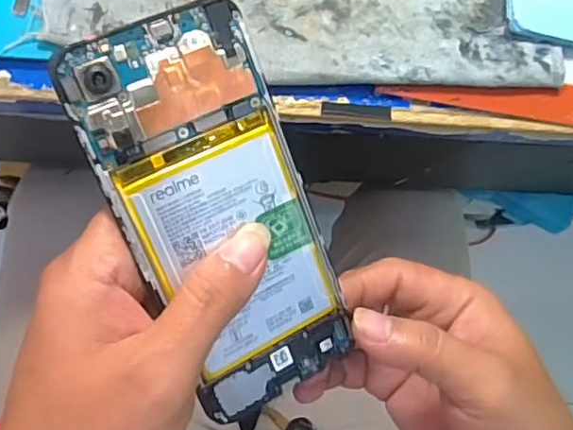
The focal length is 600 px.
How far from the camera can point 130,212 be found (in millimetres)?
214

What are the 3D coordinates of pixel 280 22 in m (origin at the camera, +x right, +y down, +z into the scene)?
(-0.003, -0.107, 0.325)

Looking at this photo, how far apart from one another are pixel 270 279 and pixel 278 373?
4.0cm

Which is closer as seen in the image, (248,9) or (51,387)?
(51,387)

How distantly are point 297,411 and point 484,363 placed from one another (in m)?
0.323

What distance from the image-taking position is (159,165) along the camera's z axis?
214 millimetres

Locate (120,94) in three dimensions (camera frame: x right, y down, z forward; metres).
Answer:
(-0.058, -0.042, 0.205)

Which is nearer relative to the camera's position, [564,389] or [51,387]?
[51,387]

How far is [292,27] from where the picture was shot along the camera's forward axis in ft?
1.066

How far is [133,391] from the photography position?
0.196m

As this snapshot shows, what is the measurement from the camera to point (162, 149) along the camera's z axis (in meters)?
0.214

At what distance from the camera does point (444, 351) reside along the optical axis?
0.246m

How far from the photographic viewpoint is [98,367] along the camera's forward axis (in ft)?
0.644

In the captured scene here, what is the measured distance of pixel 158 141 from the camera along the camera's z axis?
0.212 meters

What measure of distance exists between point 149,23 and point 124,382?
120 millimetres

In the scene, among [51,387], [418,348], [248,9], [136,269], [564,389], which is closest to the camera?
[51,387]

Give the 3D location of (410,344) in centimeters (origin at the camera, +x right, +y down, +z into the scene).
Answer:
(5.0, 5.2, 24.6)

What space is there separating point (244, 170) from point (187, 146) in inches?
0.92

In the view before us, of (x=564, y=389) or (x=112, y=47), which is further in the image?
(x=564, y=389)

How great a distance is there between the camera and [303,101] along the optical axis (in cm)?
33.2

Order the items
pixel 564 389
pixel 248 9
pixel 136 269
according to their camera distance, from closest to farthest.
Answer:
pixel 136 269
pixel 248 9
pixel 564 389

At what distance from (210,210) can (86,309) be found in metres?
0.056

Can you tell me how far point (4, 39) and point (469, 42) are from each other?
0.253 m
